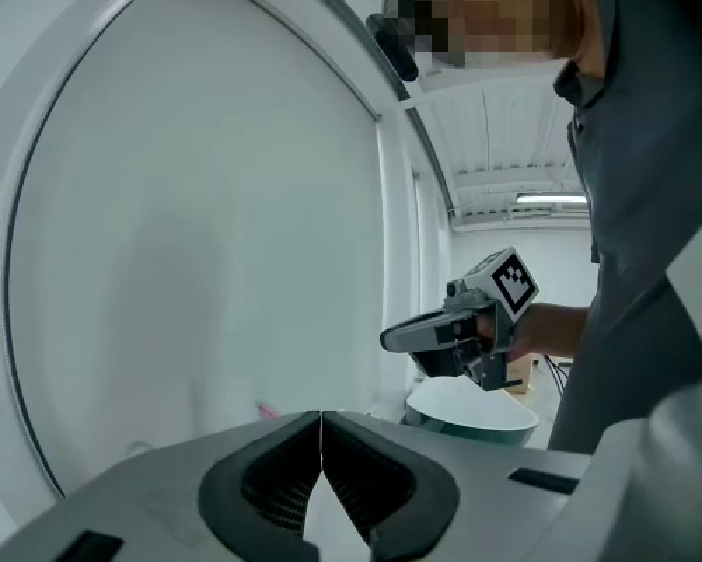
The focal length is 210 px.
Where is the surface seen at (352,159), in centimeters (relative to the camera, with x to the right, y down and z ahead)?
(2.2, -64.8, 107.3)

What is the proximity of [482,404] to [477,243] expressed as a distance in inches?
122.19

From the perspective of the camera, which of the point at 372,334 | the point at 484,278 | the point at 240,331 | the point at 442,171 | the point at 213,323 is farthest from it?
the point at 442,171

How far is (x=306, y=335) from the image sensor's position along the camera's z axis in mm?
729

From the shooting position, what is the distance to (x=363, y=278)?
111.5cm

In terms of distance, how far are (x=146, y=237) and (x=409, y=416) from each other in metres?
1.22

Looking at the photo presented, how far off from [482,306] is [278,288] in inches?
21.61

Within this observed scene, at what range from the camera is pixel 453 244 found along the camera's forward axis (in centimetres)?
385.0

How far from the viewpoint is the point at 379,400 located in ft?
4.22

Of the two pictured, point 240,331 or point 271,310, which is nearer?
point 240,331

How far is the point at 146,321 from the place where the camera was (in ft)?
0.99

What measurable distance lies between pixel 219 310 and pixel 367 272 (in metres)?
0.82

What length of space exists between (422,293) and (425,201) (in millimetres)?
962

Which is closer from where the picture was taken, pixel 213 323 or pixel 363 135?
pixel 213 323

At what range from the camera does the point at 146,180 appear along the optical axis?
30.5 cm

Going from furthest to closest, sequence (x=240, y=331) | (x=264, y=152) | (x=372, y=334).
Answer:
(x=372, y=334) > (x=264, y=152) > (x=240, y=331)

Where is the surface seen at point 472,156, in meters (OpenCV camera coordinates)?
(1.421, -1.439, 2.195)

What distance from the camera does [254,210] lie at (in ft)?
1.84

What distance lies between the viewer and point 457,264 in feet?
12.43

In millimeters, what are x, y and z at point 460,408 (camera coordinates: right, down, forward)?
(906, 975, 1449)

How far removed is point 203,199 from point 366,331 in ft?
3.15

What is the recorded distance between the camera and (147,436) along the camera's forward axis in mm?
251

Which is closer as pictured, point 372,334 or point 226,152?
point 226,152
